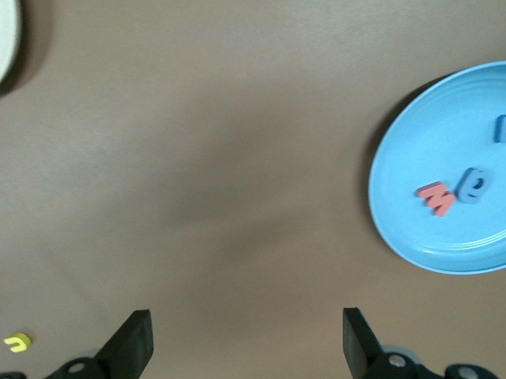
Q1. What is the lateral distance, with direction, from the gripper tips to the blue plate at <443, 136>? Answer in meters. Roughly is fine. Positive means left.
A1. -0.17

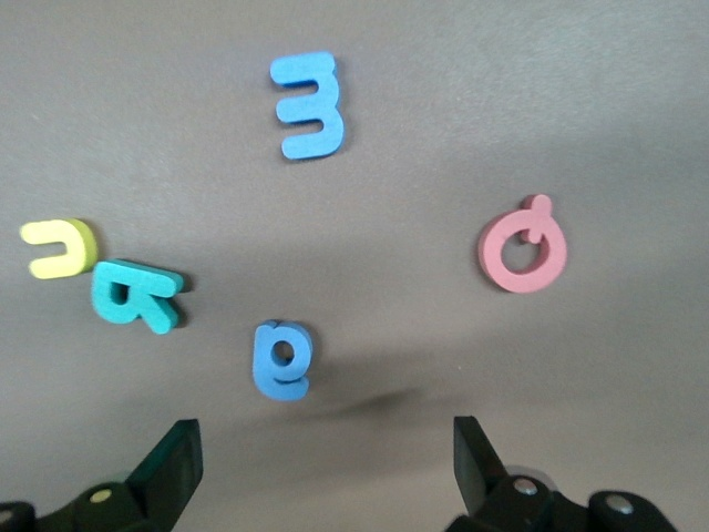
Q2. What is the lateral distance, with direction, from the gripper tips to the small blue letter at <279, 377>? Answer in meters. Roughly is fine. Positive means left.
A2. 0.02

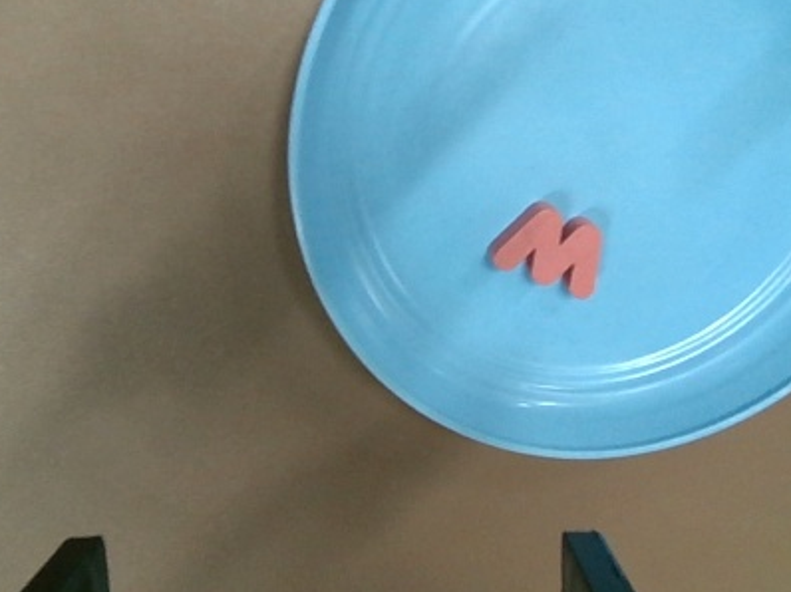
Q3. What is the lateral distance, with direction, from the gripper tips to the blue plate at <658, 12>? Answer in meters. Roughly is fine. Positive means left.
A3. -0.09

